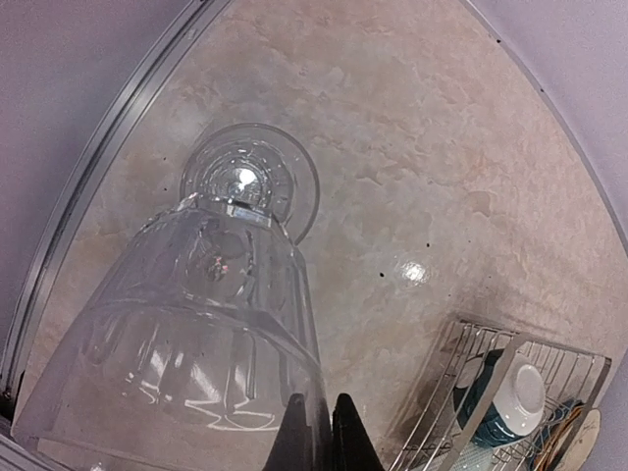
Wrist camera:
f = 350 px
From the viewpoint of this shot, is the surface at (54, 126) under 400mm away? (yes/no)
Yes.
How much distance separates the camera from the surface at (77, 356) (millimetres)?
The depth is 260mm.
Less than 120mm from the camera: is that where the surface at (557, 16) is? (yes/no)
No.
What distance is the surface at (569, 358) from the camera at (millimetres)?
The depth is 496mm.
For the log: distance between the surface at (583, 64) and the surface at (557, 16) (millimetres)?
roughly 75mm
